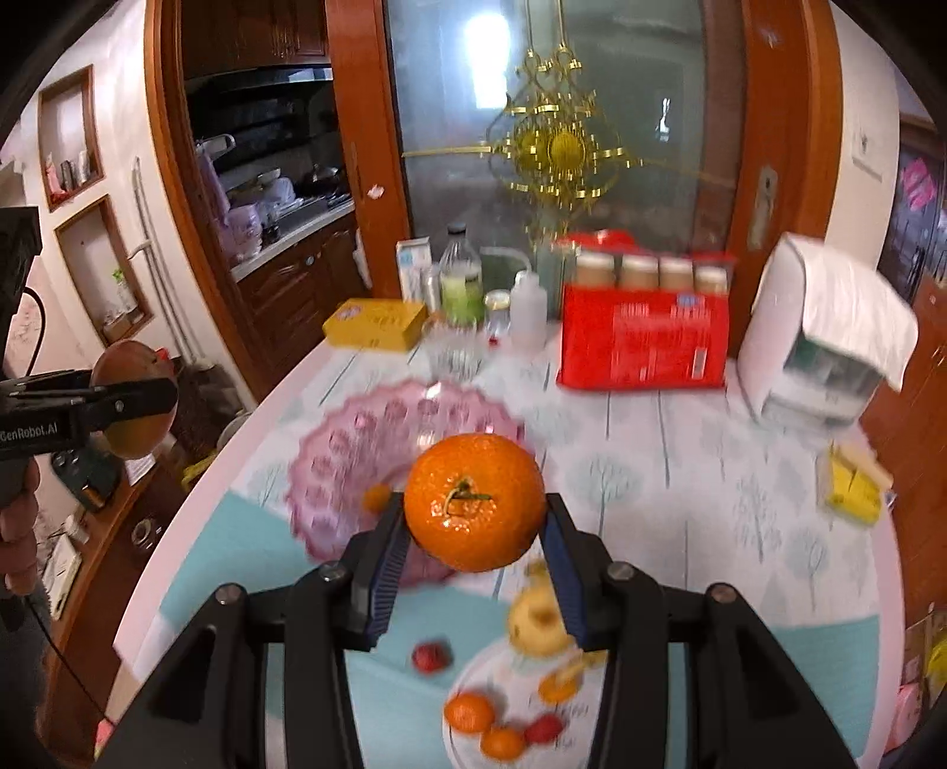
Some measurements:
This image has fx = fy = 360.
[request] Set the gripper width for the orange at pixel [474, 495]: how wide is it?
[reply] 4.1 centimetres, roughly.
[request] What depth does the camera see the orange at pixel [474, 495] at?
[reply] Roughly 9.7 centimetres from the viewpoint.
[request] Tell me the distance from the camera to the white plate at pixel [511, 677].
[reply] Estimated at 27.1 centimetres.
